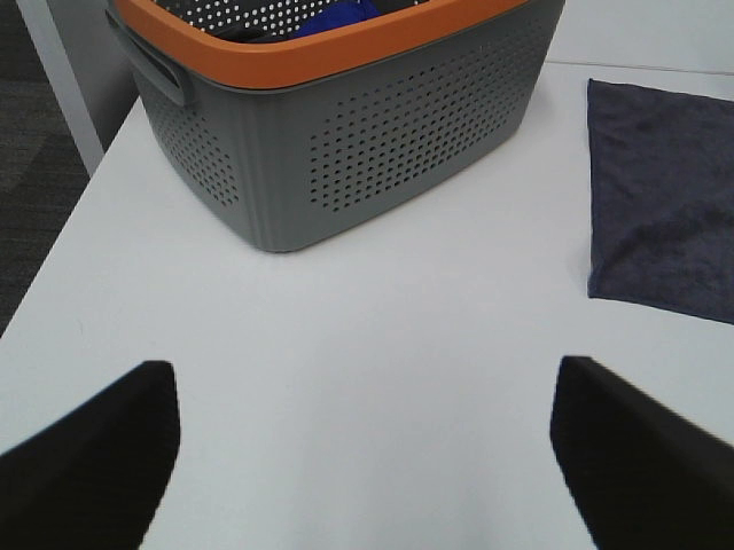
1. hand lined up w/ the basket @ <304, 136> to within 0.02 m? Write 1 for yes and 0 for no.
0
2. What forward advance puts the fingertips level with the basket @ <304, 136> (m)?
~0.280 m
